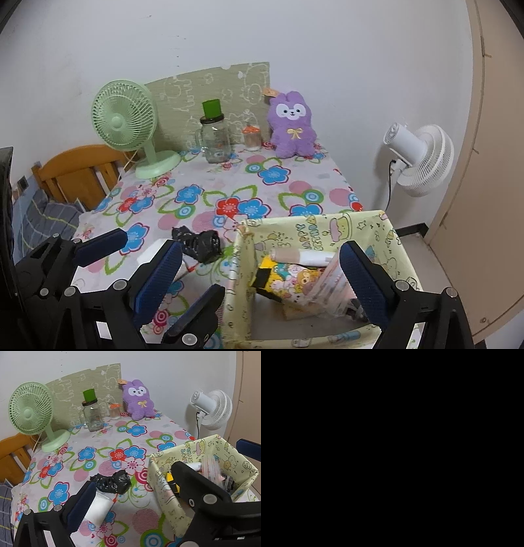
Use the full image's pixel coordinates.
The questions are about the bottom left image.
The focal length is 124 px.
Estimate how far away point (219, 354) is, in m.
0.649
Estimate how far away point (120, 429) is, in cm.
52.4
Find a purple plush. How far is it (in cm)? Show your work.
Location: (140, 400)
Edge pixels: (123, 402), (149, 396)
Size in pixels = sqrt((149 - 123)**2 + (402 - 396)**2) = 27 px
Real size ~ 13.1 cm
Distance = focal length * real size / size in pixels = 124 * 13.1 / 27 = 60.2 cm
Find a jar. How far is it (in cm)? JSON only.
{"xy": [92, 415], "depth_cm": 48.7}
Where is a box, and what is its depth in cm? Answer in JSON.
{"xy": [241, 465], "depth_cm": 21.2}
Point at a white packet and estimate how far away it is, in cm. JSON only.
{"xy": [101, 508], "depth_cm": 23.0}
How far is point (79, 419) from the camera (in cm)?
60.2
